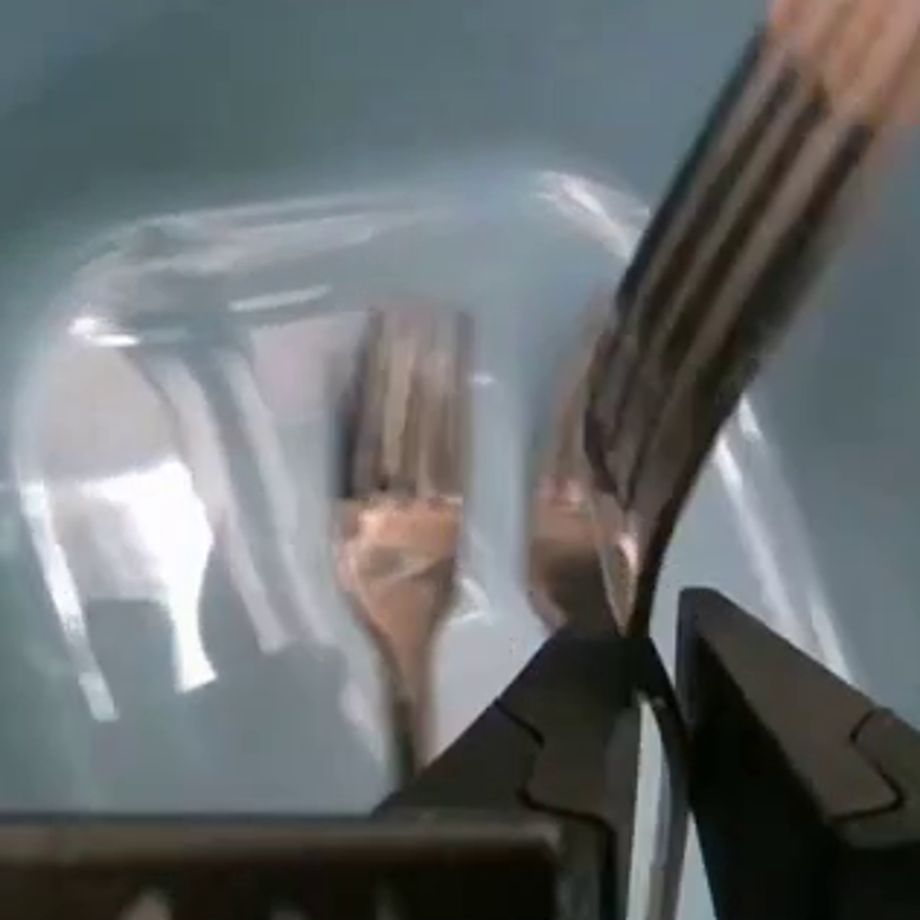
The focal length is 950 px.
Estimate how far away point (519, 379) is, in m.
0.195
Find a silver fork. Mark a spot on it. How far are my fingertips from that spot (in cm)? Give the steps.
Where the fingertips would meet: pixel (663, 627), depth ~ 10.9 cm
Silver fork: pixel (411, 391), depth ~ 18.3 cm
Ahead = object depth - fingertip depth = 18.3 - 10.9 = 7.4 cm
Right of the fingertips ~ -4.1 cm
Down from the fingertips ~ -3.3 cm
Total distance = sqrt(ahead**2 + right**2 + down**2) = sqrt(7.4**2 + (-4.1)**2 + (-3.3)**2) = 9.1 cm
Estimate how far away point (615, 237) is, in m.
0.210
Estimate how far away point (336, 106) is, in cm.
15.6
